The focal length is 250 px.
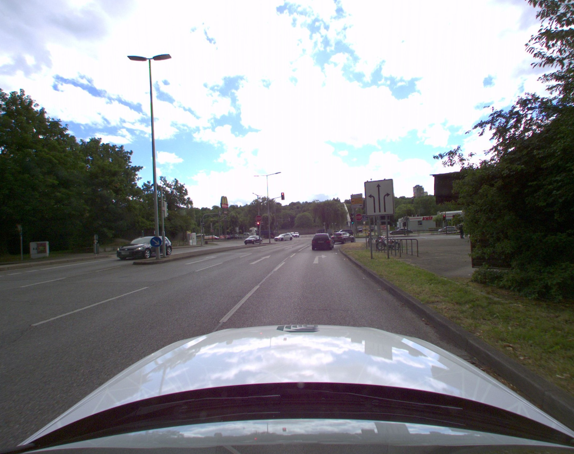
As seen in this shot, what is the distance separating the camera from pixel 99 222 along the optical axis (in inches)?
1095

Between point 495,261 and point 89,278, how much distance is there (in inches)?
517

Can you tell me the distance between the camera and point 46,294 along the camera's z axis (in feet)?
23.0

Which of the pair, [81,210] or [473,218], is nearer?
[473,218]

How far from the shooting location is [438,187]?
7427 millimetres

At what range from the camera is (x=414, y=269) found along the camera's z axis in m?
7.98

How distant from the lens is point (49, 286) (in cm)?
827

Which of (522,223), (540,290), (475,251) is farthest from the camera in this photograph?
(475,251)

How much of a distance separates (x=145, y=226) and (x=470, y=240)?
3280 cm

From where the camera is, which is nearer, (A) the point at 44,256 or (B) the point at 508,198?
(B) the point at 508,198

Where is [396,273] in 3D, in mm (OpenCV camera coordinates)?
(3308, 1376, 7489)

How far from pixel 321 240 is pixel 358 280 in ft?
45.8

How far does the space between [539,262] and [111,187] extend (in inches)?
1340

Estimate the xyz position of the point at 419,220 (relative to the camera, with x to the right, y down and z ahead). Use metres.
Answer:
(40.62, -1.79, 76.06)

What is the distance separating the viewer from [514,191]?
5.45 metres

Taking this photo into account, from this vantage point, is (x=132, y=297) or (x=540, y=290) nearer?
(x=540, y=290)

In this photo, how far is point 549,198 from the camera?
465 centimetres

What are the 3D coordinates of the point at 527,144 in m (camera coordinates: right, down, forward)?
(4.80, -1.62, 4.91)

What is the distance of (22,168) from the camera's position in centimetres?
2329

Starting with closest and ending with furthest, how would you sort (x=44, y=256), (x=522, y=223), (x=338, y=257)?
(x=522, y=223)
(x=338, y=257)
(x=44, y=256)

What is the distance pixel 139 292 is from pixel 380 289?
20.6ft

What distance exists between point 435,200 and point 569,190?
2.98 meters

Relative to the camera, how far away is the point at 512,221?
5439 mm
